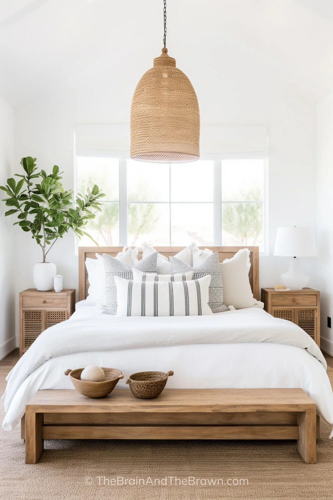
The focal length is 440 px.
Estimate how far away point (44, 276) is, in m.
4.36
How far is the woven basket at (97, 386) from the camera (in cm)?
229.3
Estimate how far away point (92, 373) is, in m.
2.31
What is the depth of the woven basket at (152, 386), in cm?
228.7
